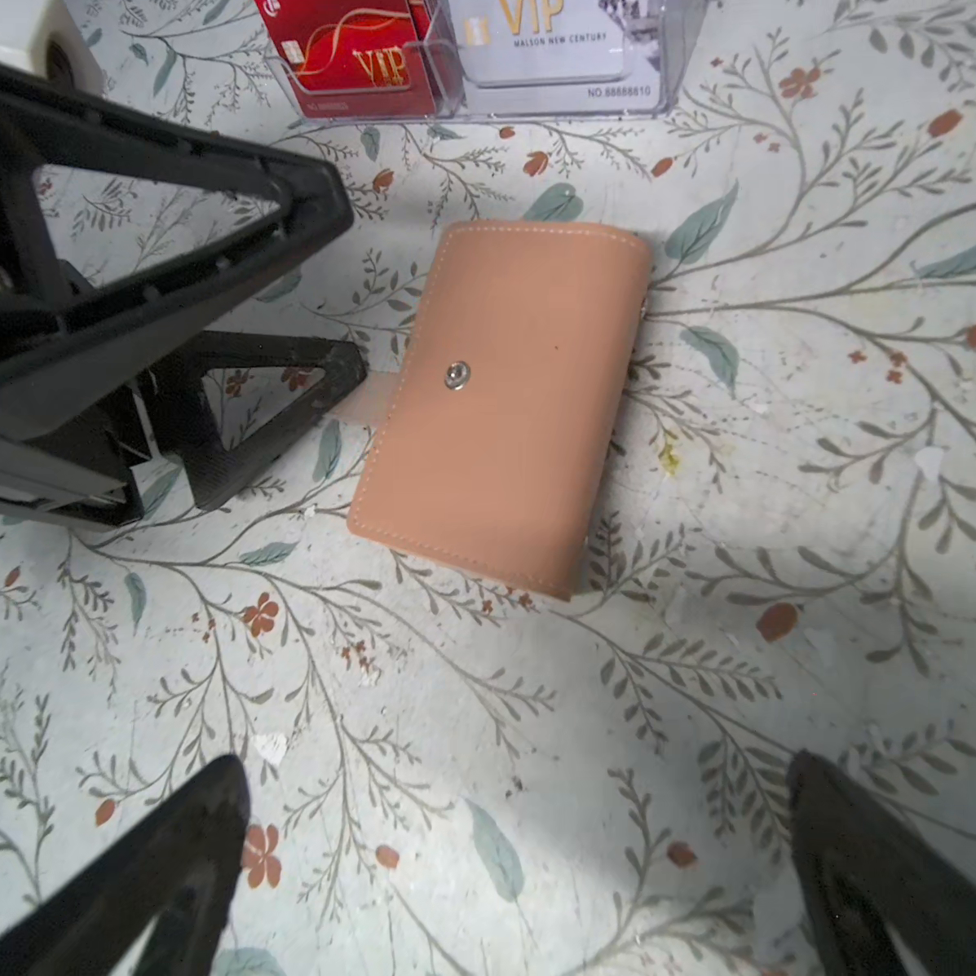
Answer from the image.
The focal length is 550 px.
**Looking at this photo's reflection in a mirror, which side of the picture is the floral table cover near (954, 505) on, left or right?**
left

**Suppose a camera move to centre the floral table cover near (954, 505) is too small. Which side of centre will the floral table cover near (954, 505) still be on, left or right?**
right

